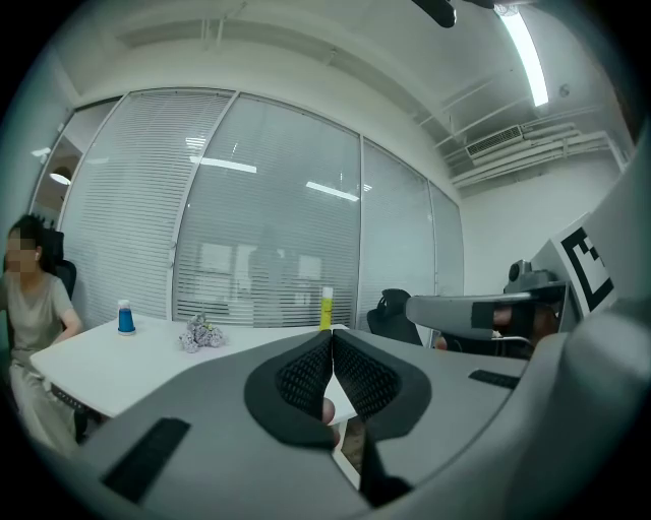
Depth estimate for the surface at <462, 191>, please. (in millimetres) 2166 millimetres.
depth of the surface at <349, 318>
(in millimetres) 946 millimetres.
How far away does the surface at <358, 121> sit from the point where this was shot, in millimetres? 1163 millimetres.
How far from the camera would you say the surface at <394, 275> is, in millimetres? 1152 millimetres.
